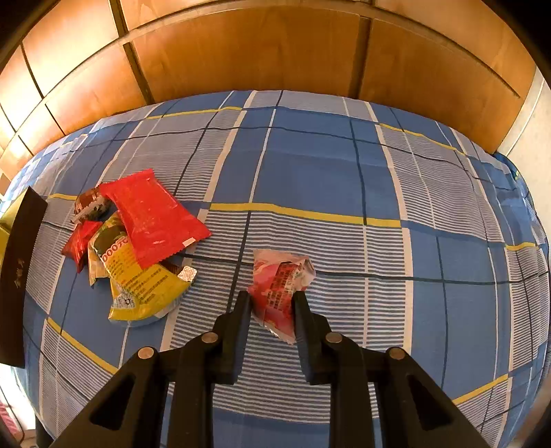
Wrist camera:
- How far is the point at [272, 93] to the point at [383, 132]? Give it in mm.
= 164
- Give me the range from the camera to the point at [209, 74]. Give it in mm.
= 260
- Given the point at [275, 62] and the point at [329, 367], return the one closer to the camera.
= point at [329, 367]
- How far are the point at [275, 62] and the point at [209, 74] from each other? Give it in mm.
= 111
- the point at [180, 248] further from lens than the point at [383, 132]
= No
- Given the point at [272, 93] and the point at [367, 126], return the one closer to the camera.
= point at [367, 126]
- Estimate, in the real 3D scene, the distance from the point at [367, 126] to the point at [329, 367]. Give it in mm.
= 258
